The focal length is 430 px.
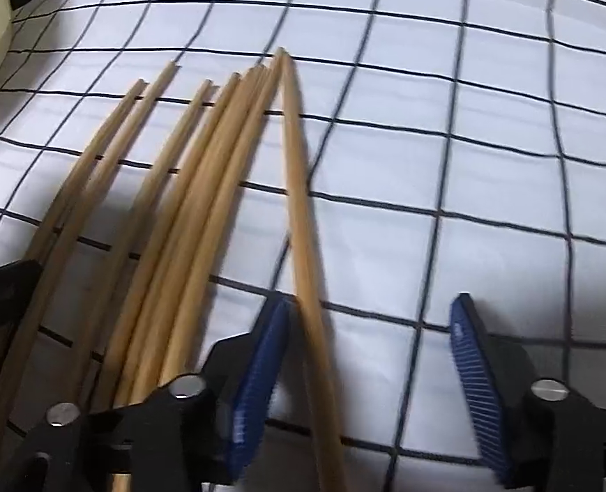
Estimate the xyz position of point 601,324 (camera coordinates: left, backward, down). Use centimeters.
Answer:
(-9.2, -11.0, 2.7)

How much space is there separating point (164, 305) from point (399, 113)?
0.382 ft

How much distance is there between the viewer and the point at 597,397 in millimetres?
99

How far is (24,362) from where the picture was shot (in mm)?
130

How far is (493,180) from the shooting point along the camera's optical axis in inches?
5.65

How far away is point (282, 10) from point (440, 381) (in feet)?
0.648

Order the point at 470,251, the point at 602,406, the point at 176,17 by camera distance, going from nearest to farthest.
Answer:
the point at 602,406, the point at 470,251, the point at 176,17

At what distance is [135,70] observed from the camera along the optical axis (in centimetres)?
20.6

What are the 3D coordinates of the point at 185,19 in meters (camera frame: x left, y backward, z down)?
(0.073, -0.218, -0.129)

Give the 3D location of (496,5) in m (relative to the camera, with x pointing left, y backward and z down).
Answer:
(-0.098, -0.181, -0.125)

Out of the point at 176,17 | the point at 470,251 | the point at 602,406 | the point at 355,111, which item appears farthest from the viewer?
the point at 176,17

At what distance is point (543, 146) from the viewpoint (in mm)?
149

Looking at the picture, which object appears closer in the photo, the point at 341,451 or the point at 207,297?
the point at 341,451

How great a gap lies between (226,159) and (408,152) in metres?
0.070

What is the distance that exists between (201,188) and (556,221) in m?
0.129

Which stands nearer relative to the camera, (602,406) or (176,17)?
(602,406)

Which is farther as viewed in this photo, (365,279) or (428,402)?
(365,279)

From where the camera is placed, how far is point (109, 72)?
0.211m

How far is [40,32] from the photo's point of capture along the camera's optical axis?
0.246m

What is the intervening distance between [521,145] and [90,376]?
180mm

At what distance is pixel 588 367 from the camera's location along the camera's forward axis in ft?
0.343

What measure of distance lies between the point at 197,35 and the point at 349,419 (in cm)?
20.5

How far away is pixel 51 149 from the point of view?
18.5cm
